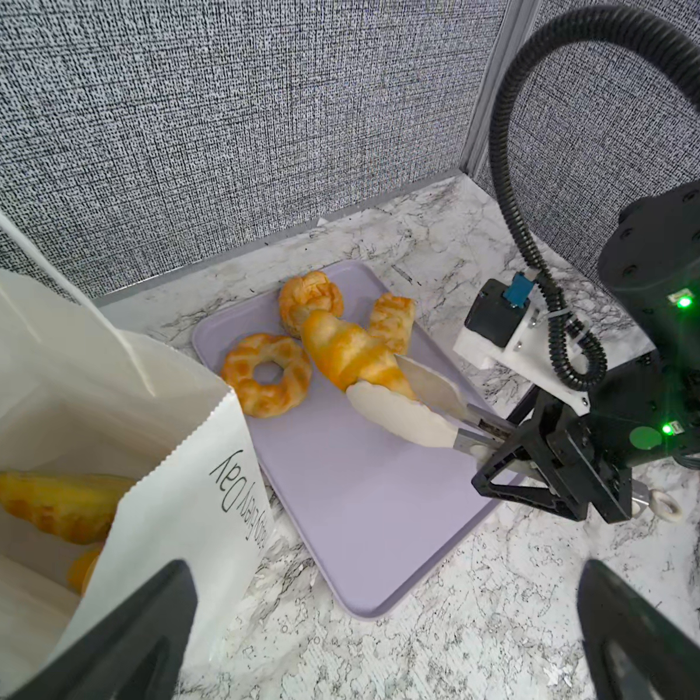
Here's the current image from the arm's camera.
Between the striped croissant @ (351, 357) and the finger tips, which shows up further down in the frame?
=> the finger tips
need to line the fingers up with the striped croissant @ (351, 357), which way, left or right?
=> left
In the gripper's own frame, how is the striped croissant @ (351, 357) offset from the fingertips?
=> 0.8 in to the left, 2.1 in down and 8.7 in forward
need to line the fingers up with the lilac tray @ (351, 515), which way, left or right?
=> left
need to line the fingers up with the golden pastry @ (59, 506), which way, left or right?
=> left
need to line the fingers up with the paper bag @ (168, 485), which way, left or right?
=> left
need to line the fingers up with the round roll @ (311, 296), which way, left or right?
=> left
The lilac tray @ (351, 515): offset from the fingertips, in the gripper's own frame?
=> 1.1 in to the left, 9.2 in down and 9.3 in forward
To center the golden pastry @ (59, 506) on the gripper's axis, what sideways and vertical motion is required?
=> 9.9 in to the left and 5.8 in down
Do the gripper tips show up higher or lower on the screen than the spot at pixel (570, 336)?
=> lower
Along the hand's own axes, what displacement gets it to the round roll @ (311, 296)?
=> 3.3 in to the left, 2.8 in down and 16.5 in forward
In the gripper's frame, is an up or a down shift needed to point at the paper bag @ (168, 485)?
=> down
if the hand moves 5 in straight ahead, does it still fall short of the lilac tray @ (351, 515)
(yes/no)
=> yes
